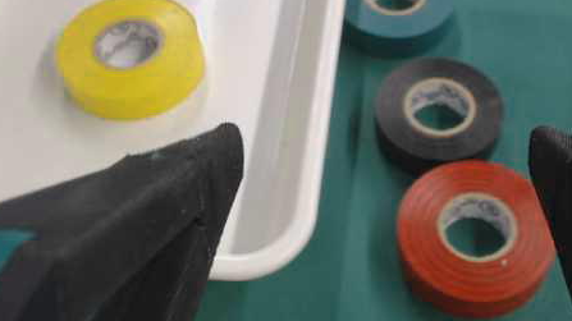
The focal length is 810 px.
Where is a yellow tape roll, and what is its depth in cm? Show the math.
Position in the image: (128, 54)
Edges: (62, 74), (199, 39)
Span in the image = √((199 − 62)² + (74 − 39)²) = 141 px
Physical span ≈ 7.1 cm
Depth = focal length × physical span ÷ span in the image = 810 × 7.1 ÷ 141 = 40.8 cm
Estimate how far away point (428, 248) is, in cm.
36.7
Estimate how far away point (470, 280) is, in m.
0.357
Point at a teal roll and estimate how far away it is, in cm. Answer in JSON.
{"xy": [401, 18], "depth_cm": 45.5}
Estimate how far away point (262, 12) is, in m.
0.477
